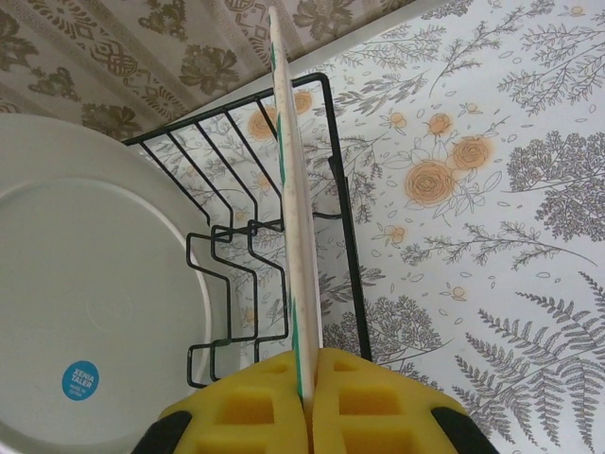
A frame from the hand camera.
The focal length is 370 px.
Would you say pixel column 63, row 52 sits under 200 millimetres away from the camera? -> No
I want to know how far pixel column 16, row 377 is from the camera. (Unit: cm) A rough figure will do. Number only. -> 17
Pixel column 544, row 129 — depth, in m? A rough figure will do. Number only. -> 0.29
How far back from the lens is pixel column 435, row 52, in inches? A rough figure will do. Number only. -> 14
